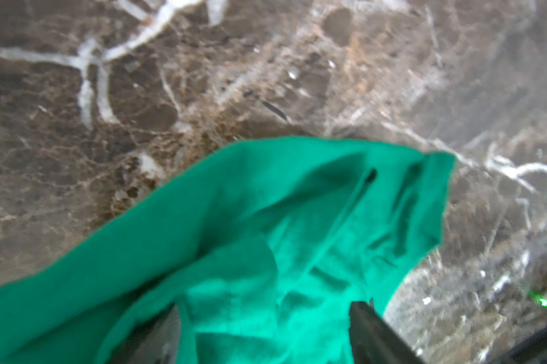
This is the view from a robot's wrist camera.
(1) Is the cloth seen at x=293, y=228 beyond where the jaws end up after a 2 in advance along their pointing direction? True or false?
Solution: False.
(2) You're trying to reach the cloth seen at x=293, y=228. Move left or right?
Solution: Right.
